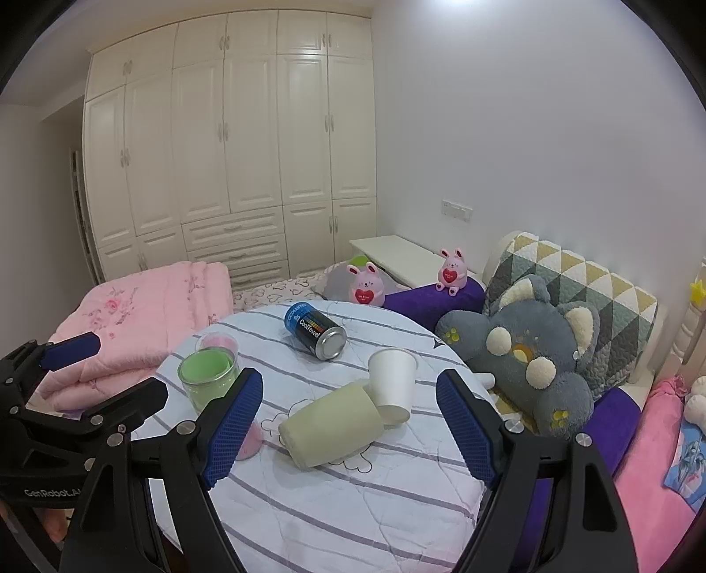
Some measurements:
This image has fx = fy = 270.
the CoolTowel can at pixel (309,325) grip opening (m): 0.059
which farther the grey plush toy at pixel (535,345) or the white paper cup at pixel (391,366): grey plush toy
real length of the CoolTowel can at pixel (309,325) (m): 0.122
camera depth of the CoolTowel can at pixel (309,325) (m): 0.443
